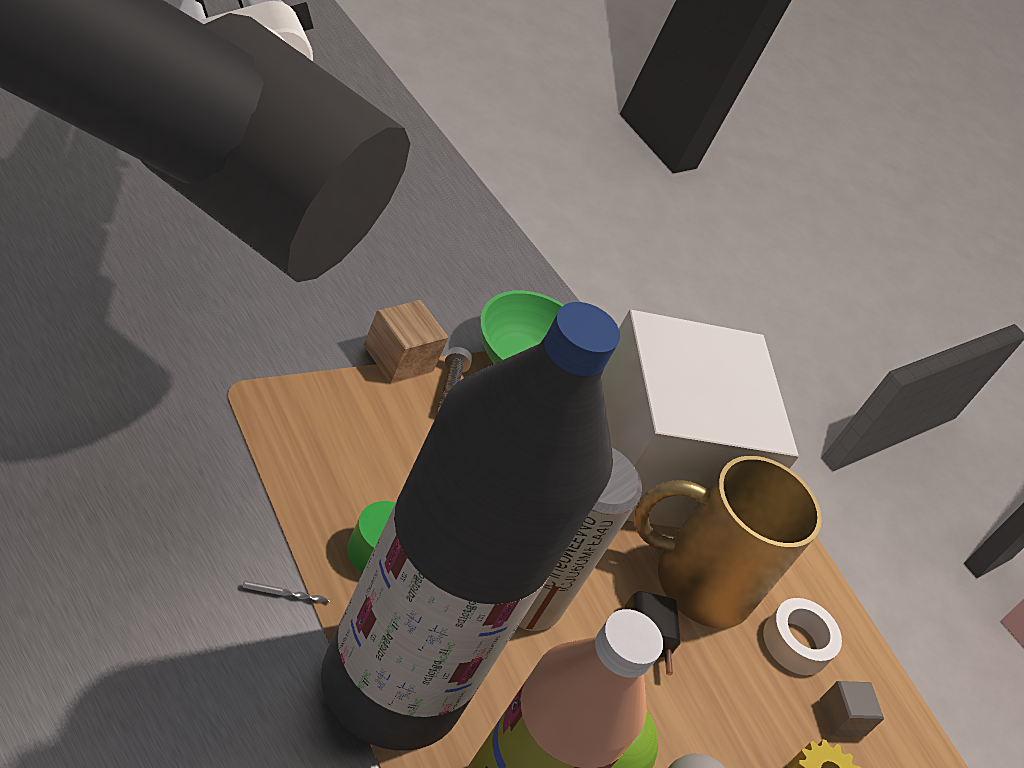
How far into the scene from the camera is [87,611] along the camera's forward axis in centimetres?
78.9

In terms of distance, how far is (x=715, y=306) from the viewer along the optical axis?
2.645 m

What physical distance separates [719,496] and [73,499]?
1.304ft

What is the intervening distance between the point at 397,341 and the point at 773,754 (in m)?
0.369

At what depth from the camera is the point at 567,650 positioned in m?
0.697

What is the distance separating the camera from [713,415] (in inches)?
36.77

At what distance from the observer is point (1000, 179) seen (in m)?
3.358

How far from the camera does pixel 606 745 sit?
0.686 meters

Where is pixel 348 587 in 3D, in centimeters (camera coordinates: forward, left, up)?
(85.8, 10.1, -12.5)

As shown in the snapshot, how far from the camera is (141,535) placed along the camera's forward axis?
2.738 feet

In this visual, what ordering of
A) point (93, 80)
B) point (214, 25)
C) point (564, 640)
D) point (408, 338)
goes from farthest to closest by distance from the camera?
1. point (408, 338)
2. point (564, 640)
3. point (214, 25)
4. point (93, 80)

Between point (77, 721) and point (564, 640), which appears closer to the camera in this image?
point (77, 721)

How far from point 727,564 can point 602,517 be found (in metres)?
0.136

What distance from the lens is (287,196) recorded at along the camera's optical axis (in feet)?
2.439

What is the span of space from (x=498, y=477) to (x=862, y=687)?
1.303 feet

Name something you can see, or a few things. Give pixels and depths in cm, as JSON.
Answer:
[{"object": "box", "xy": [691, 404], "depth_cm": 93.4}, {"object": "bottle", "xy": [474, 535], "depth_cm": 65.4}]

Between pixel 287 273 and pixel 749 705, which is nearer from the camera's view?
pixel 287 273

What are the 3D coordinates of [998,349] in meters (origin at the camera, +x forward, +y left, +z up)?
(2.457, -0.858, 0.061)
